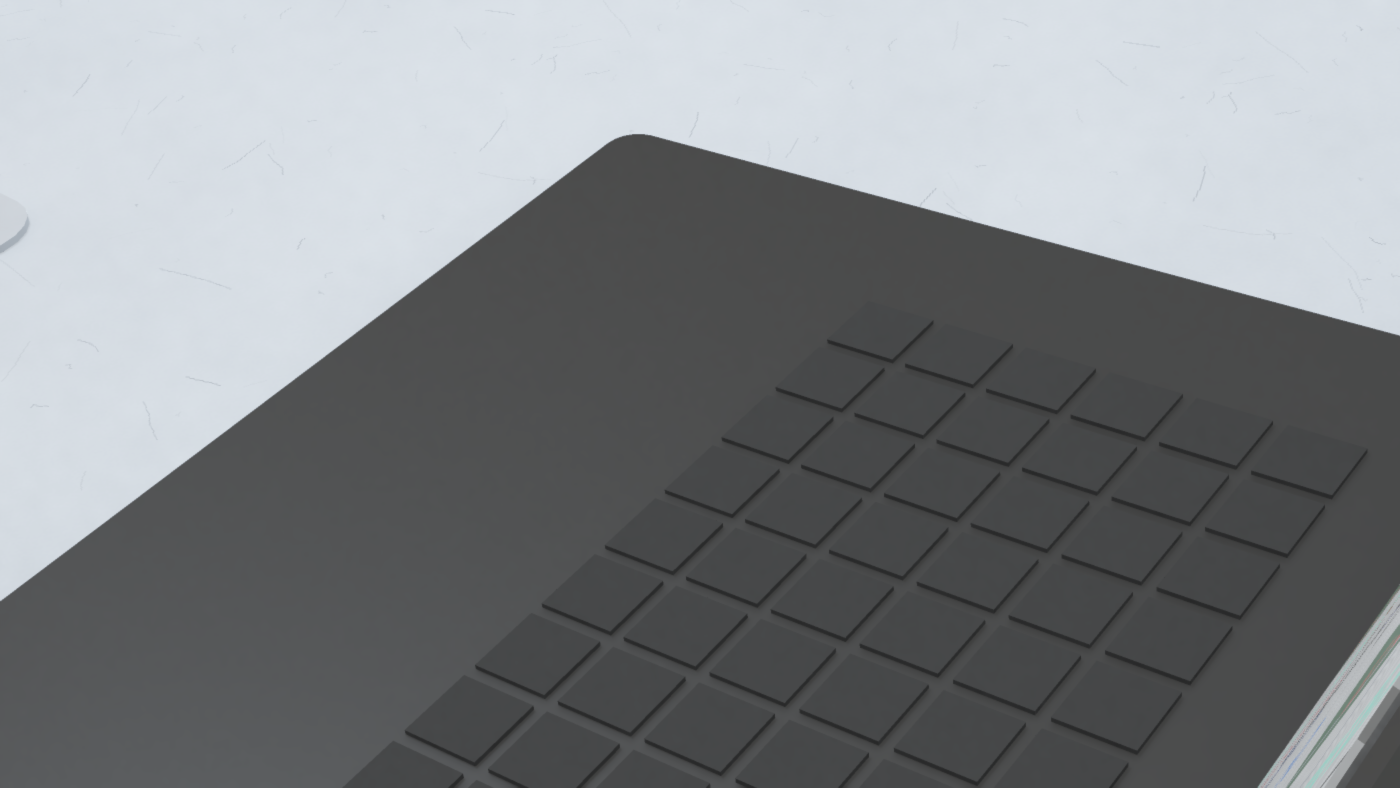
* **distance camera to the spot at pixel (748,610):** 43.2 cm
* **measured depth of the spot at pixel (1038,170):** 56.8 cm
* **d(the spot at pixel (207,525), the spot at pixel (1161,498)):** 18.4 cm
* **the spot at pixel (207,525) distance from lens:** 47.0 cm
